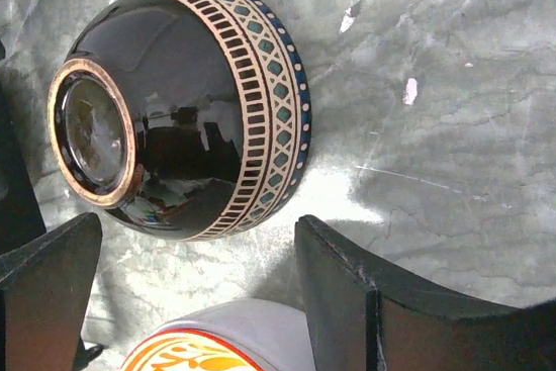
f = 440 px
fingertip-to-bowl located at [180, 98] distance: 0.04 meters
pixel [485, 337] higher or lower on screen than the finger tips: lower
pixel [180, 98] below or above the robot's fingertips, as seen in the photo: above
